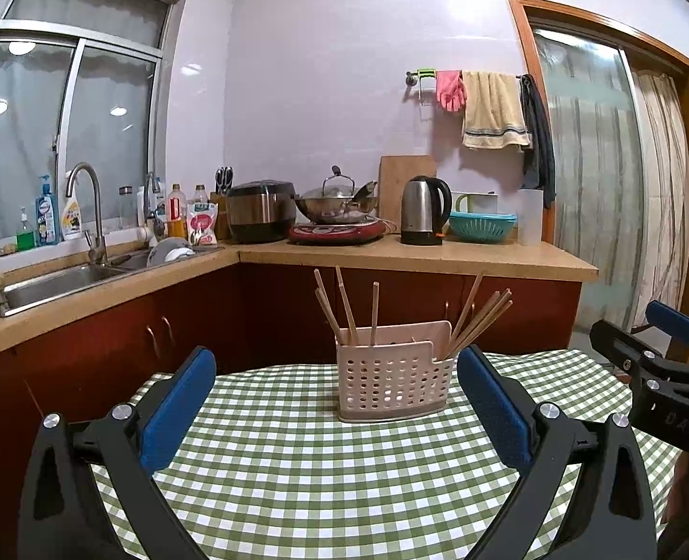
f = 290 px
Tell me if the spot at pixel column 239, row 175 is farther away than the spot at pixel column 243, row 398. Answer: yes
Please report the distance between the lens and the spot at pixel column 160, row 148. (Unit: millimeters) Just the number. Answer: 1159
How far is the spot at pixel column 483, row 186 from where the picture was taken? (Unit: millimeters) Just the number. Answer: 1142
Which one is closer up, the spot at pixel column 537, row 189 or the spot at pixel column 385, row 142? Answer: spot at pixel column 537, row 189
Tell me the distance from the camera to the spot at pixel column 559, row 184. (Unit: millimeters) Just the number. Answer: 1206
